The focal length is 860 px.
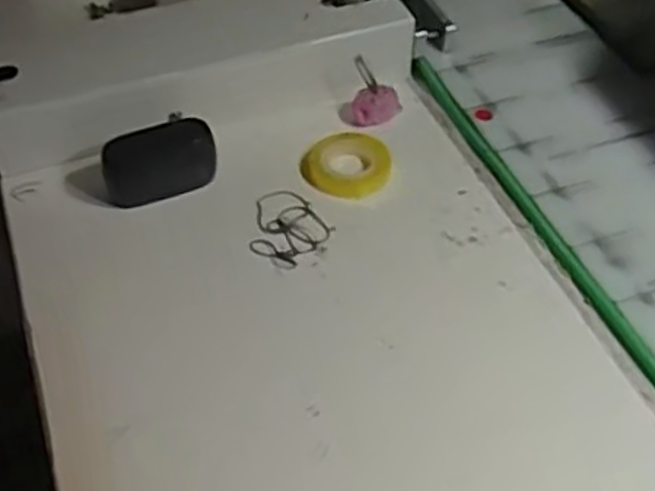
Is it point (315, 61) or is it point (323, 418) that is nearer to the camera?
point (323, 418)

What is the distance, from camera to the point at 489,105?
514 mm

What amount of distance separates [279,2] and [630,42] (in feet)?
0.75

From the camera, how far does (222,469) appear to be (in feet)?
1.54

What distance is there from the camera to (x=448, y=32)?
53.8 centimetres

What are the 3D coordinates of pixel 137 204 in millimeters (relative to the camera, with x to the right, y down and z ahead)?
(-105, -23, 470)

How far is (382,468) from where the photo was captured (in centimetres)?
48.6

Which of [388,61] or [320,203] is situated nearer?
[320,203]

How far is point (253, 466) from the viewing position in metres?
0.47

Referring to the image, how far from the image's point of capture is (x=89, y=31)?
539mm

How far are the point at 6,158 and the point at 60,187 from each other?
34mm

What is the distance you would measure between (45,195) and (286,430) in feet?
0.62

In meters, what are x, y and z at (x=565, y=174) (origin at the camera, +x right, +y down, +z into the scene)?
(0.129, -0.039, 0.476)

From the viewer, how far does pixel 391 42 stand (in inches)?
20.51

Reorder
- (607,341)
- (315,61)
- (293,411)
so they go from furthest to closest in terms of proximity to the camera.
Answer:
(315,61) > (293,411) > (607,341)

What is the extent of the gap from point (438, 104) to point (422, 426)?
19.4cm

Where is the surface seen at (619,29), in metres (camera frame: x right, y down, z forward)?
(0.191, -0.142, 0.572)

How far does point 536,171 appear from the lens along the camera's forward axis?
47.7cm

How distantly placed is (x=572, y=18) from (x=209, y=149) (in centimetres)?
27.4

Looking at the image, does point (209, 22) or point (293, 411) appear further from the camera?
point (209, 22)

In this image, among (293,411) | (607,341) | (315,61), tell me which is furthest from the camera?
(315,61)

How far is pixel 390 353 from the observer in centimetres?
44.8
